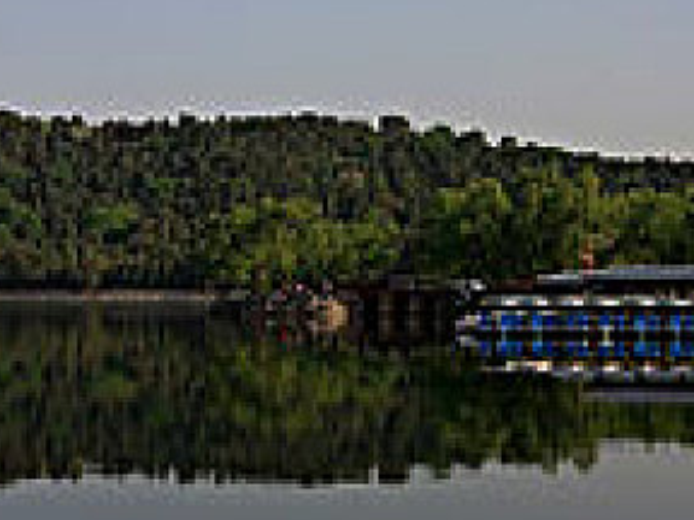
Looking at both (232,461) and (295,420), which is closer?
(232,461)

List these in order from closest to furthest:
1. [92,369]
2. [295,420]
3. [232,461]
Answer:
[232,461]
[295,420]
[92,369]

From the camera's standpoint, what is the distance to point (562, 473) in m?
32.3

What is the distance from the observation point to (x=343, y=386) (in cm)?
5403

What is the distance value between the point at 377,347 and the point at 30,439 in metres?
41.1

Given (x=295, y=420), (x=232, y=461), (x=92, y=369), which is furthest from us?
(x=92, y=369)

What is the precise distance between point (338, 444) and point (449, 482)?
6571 mm

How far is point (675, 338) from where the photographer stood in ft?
255

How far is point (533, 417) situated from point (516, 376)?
15093 mm

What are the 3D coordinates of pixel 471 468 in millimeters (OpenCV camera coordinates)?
(1862, 3152, 33233)

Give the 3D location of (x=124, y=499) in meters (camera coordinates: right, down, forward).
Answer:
(-2.97, 3.19, 28.99)

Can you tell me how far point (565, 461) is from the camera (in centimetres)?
3413

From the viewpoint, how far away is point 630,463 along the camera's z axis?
111ft

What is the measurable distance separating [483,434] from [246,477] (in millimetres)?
8150

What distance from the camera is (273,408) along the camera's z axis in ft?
153

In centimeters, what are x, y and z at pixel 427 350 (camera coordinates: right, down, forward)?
(278, 315, 7651)

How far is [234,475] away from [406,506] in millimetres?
4817

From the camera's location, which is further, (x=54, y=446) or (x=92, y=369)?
(x=92, y=369)

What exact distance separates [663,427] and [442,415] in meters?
5.19

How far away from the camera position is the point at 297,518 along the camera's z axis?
1060 inches

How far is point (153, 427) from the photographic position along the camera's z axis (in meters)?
41.3

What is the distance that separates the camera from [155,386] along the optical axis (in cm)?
5443
